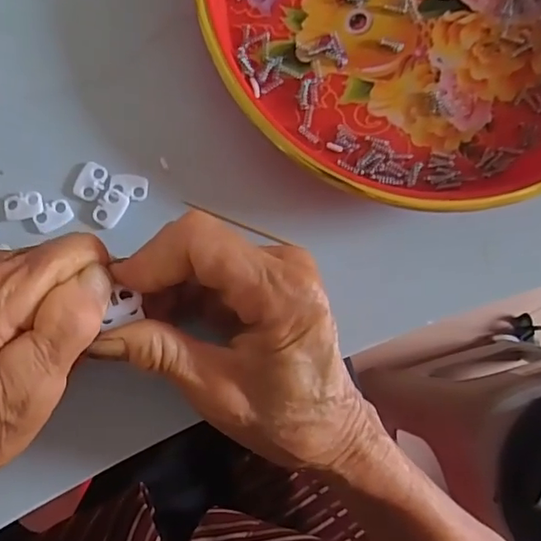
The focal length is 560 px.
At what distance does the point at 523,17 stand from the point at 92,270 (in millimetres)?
248

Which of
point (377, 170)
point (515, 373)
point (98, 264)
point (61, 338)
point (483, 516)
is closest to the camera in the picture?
point (61, 338)

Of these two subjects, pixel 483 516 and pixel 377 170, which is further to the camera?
pixel 483 516

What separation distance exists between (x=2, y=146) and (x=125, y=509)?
0.792 feet

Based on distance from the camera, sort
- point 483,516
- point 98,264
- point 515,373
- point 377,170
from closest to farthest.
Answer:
point 98,264
point 377,170
point 483,516
point 515,373

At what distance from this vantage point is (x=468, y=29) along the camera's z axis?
0.301 metres

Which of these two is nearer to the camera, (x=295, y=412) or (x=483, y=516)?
(x=295, y=412)

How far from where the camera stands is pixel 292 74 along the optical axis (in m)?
0.282

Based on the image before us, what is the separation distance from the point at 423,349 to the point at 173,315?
908 mm

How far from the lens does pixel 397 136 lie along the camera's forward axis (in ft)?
0.941

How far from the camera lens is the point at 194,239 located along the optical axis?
0.630 feet

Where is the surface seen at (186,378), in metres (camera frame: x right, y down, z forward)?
(-0.032, 0.041, 0.202)

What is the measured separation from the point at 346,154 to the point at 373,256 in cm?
5.6

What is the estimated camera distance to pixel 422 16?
0.297 m

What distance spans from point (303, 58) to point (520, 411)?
58.3 cm

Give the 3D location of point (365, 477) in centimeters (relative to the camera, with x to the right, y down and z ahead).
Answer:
(3.7, 8.4, 22.4)

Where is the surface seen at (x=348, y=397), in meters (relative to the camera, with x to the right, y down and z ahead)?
(0.030, 0.051, 0.222)

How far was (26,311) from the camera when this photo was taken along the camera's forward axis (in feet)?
0.583

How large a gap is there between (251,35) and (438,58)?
9.3cm

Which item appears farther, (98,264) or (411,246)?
(411,246)

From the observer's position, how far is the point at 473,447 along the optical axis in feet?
2.311

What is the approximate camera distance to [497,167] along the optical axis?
29.0 centimetres

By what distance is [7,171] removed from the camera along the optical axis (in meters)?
0.258
